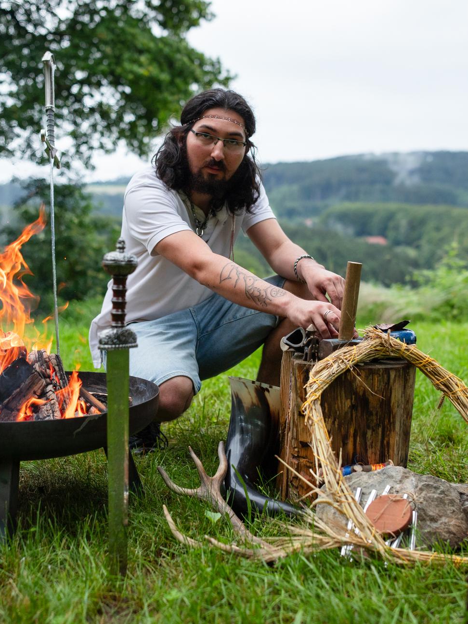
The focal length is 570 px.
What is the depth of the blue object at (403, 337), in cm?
242.8
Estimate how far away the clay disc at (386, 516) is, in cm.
192.4
